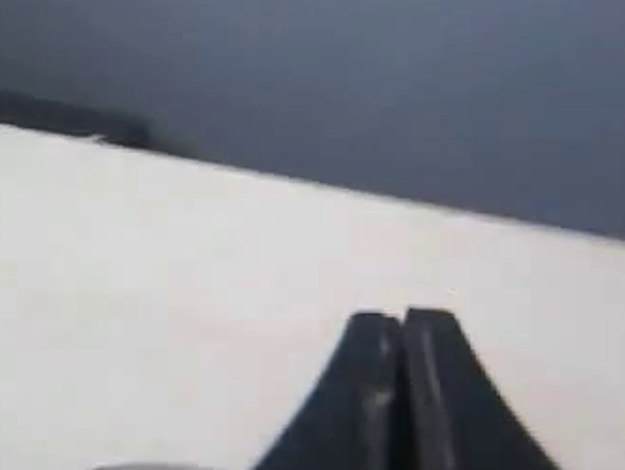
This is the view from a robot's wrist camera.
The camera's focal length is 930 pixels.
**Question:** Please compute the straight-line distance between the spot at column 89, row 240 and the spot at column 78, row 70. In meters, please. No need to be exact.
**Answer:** 0.49

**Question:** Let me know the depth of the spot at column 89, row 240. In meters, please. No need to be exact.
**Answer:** 0.67

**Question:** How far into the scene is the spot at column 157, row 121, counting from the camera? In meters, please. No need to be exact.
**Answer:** 1.10

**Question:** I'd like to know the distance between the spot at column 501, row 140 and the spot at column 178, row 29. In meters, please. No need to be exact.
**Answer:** 0.36

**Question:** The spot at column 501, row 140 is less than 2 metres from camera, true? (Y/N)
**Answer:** Y

